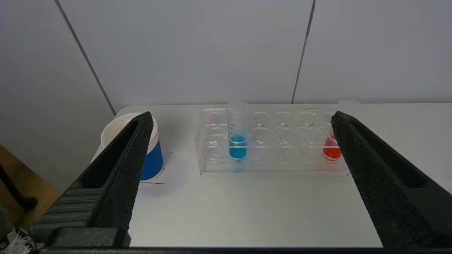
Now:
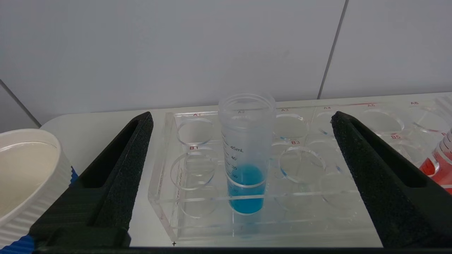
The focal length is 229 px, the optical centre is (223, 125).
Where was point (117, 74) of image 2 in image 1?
[169, 80]
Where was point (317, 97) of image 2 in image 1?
[291, 100]
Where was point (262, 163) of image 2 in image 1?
[244, 129]
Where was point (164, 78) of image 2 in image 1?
[196, 84]
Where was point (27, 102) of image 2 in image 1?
[112, 94]
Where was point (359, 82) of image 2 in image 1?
[317, 92]
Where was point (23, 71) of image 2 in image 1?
[116, 76]
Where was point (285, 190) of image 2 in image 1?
[260, 149]
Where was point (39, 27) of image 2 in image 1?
[131, 54]
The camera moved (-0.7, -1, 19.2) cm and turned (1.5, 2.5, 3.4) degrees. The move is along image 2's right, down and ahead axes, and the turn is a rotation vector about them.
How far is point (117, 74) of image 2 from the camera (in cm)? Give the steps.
Same point in image 1: (169, 80)
Lens distortion: small
Without the rotation = (169, 80) rotated by (-1.5, -2.5, -3.4) degrees = (156, 89)
Shift in x = 156 - 117 = 39 px
Pixels from centre = 156 - 223 = -67 px
Depth = (focal length * move right - pixels from centre * move ahead) / shift = (229 * (-0.7) - (-67) * 19.2) / 39 = (-160.3 - (-1286.4)) / 39 = 1126.1 / 39 = 28.9 cm
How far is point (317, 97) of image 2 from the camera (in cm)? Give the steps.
Same point in image 1: (291, 100)
Lens distortion: small
Without the rotation = (291, 100) rotated by (-1.5, -2.5, -3.4) degrees = (279, 103)
Shift in x = 279 - 317 = -38 px
Pixels from centre = 279 - 223 = 56 px
Depth = (focal length * move right - pixels from centre * move ahead) / shift = (229 * (-0.7) - 56 * 19.2) / (-38) = (-160.3 - 1075.2) / (-38) = -1235.5 / (-38) = 32.5 cm
